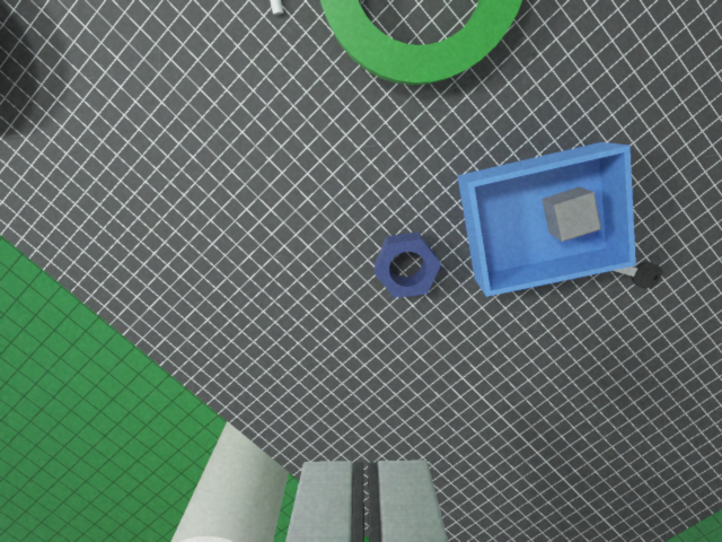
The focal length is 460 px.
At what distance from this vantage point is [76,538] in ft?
4.738

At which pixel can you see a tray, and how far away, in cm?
(525, 223), 31.1 cm

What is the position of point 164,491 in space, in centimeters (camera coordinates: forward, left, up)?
(137.8, 59.1, -66.2)

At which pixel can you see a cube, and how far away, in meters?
[571,213], 0.283 meters

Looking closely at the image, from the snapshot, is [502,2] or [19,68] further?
[19,68]

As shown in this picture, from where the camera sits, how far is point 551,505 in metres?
0.392

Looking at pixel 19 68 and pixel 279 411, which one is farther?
pixel 279 411

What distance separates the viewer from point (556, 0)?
271 mm

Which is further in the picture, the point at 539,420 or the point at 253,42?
the point at 539,420

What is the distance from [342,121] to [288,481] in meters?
1.298

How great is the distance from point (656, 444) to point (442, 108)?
0.315 m

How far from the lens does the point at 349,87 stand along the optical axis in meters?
0.289

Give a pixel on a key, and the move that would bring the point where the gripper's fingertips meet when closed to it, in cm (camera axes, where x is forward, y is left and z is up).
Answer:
(643,274), offset (23.1, -19.6, 4.1)

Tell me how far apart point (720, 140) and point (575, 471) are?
269 millimetres

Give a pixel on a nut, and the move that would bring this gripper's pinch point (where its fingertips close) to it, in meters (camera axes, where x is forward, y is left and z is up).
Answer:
(411, 281), offset (0.227, -0.034, 0.036)

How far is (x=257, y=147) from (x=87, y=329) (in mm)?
1142

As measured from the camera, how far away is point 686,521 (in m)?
0.394

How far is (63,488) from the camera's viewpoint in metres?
1.381

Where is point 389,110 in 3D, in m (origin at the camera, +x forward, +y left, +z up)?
(0.292, -0.018, 0.102)

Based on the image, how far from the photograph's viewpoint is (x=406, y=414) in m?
0.365

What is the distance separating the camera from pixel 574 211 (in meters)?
0.283
